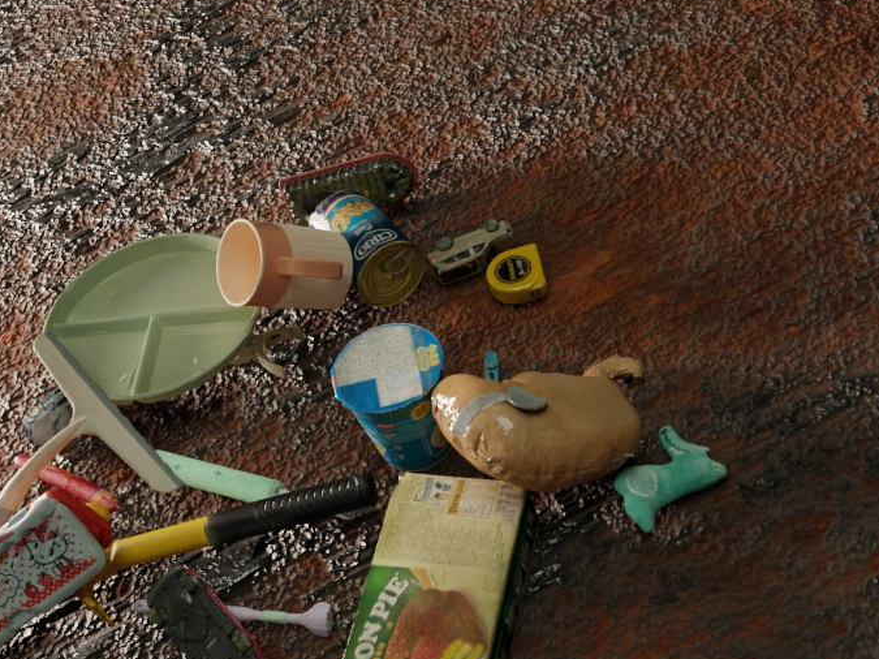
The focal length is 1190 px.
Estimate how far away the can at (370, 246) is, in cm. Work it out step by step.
Edges: (320, 201), (409, 295)
Actual span parallel to the image plane ≈ 13.0 cm
Span in pixels = √((409 - 320)² + (295 - 201)²) = 129 px
Depth = focal length × actual span / span in pixels = 1190 × 13.0 / 129 = 119.9 cm
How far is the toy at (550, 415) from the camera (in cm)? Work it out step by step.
Edges: (432, 398), (644, 374)
Actual span parallel to the image plane ≈ 17.6 cm
Span in pixels = √((644 - 432)² + (398 - 374)²) = 213 px
Depth = focal length × actual span / span in pixels = 1190 × 17.6 / 213 = 98.3 cm
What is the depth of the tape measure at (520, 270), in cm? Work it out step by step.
Edges: (487, 283), (543, 269)
Actual span parallel to the image plane ≈ 5.6 cm
Span in pixels = √((543 - 487)² + (283 - 269)²) = 58 px
Depth = focal length × actual span / span in pixels = 1190 × 5.6 / 58 = 114.9 cm
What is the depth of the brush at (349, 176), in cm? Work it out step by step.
Edges: (289, 206), (417, 173)
Actual span parallel to the image plane ≈ 14.1 cm
Span in pixels = √((417 - 289)² + (206 - 173)²) = 132 px
Depth = focal length × actual span / span in pixels = 1190 × 14.1 / 132 = 127.1 cm
